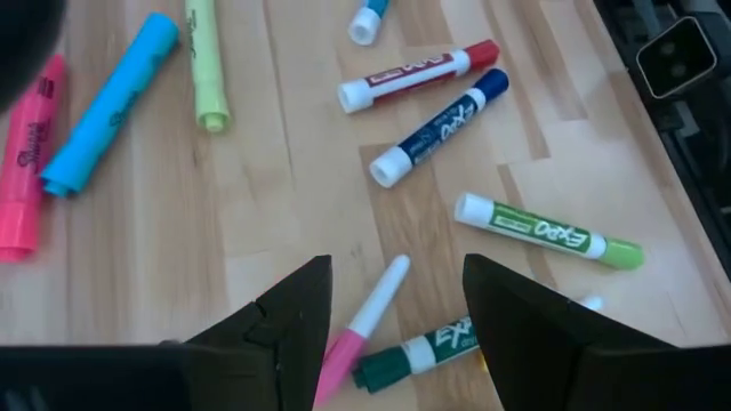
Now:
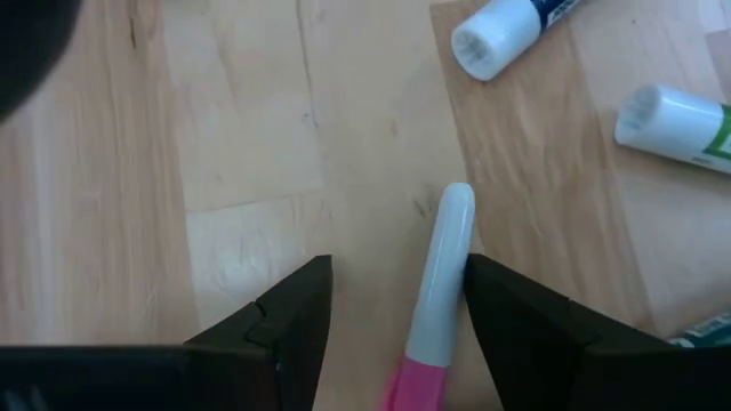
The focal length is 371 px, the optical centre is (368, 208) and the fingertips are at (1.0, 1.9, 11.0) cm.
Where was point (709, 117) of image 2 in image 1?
[487, 207]
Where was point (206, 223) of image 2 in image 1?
[236, 262]
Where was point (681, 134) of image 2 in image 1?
[477, 215]
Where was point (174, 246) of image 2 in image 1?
[217, 276]
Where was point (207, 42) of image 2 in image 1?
[236, 164]
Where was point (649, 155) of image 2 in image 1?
[471, 226]
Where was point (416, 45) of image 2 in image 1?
[351, 168]
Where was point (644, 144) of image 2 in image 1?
[465, 220]
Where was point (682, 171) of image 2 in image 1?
[485, 234]
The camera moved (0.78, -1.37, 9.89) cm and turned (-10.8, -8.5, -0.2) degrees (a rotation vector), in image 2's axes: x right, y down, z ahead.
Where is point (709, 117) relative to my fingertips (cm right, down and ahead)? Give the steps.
Match in image 1: (487, 207)
Lens distortion: small
Without the rotation = (487, 207) rotated by (10.8, 8.5, 0.2) degrees = (555, 134)
Parallax in x = 555 − 709 = -154 px
Pixels from centre = 555 − 368 = 187 px
Depth = (focal length × move right − pixels from centre × move ahead) ÷ parallax = (371 × 0.78 − 187 × 9.89) ÷ (-154) = (289.38 − 1849.43) ÷ (-154) = -1560.05 ÷ (-154) = 10.1 cm
Right of the camera = (x − centre x) × depth ÷ focal length = (709 − 368) × 10.1 ÷ 371 = 9.3 cm
Down from the camera = (y − centre y) × depth ÷ focal length = (117 − 208) × 10.1 ÷ 371 = -2.5 cm
Offset = (right, down, depth) − fingertips = (9.3, -2.5, 10.1) − (1.0, 1.9, 11.0) = (8.3, -4.4, -0.9) cm
Between the fingers? no
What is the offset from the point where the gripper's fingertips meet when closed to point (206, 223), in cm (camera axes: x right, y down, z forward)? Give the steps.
Match in image 1: (236, 262)
Lens distortion: small
Without the rotation = (236, 262) rotated by (10.8, 8.5, 0.2) degrees = (296, 190)
Parallax in x = 296 − 206 = 90 px
Pixels from centre = 296 − 368 = -72 px
Depth = (focal length × move right − pixels from centre × move ahead) ÷ parallax = (371 × 0.78 − (-72) × 9.89) ÷ 90 = (289.38 − (-712.08)) ÷ 90 = 1001.46 ÷ 90 = 11.1 cm
Right of the camera = (x − centre x) × depth ÷ focal length = (206 − 368) × 11.1 ÷ 371 = -4.8 cm
Down from the camera = (y − centre y) × depth ÷ focal length = (223 − 208) × 11.1 ÷ 371 = 0.4 cm
Offset = (right, down, depth) − fingertips = (-4.8, 0.4, 11.1) − (1.0, 1.9, 11.0) = (-5.8, -1.5, 0.1) cm
Between the fingers? no
